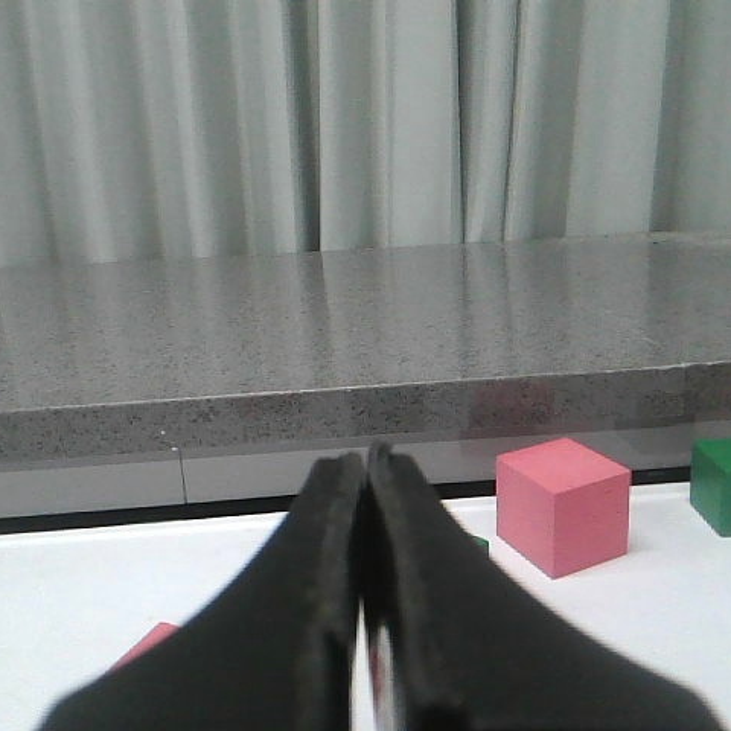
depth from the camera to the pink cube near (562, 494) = 455 mm
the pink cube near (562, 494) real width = 83 mm
